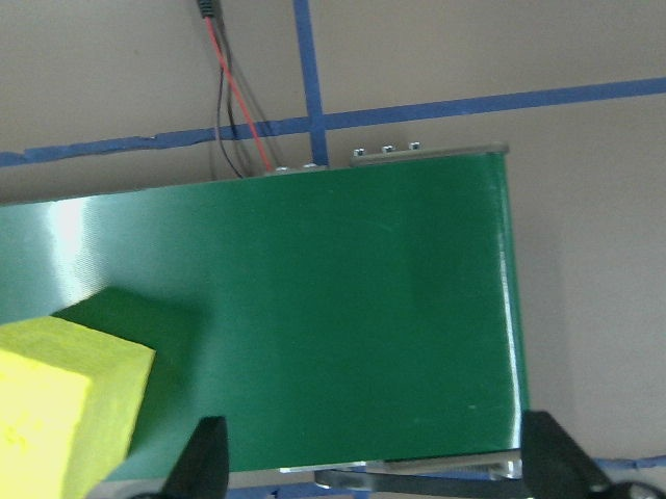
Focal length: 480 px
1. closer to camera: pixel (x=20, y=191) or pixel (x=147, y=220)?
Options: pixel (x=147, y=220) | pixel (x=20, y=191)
pixel (x=147, y=220)
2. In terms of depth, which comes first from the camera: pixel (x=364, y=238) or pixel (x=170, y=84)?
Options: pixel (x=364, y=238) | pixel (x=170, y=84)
pixel (x=364, y=238)
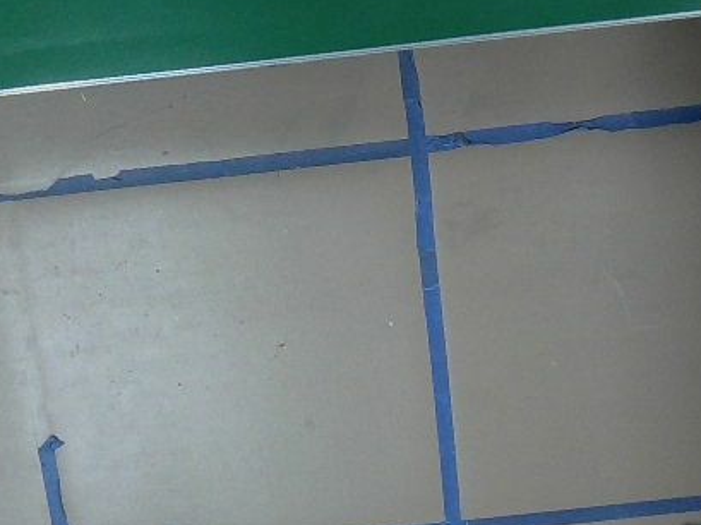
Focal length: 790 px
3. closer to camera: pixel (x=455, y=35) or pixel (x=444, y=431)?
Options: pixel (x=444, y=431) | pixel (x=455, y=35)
pixel (x=455, y=35)
